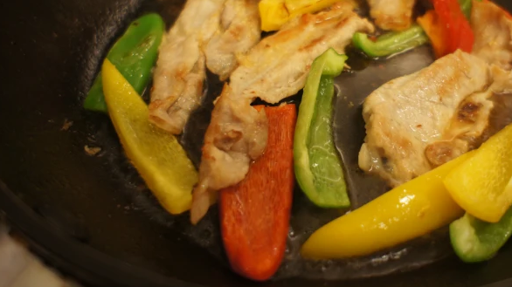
[INFO] est. distance the red bell pepper slice at 262,201 to the green bell pepper slice at 319,137: 4 cm
[INFO] est. distance the yellow bell pepper slice at 389,218 to the point at 312,203: 3 cm
[INFO] est. distance the point at 64,37 to the point at 310,190: 14 cm
[INFO] camera range to the red bell pepper slice at 262,201: 23 cm
[INFO] camera range to the point at 217,28: 30 cm
[INFO] camera proximity the point at 312,203 vs the point at 64,37: The point at 312,203
[INFO] camera range to the green bell pepper slice at 319,137: 26 cm
[INFO] the yellow bell pepper slice at 389,218 observed depth: 22 cm
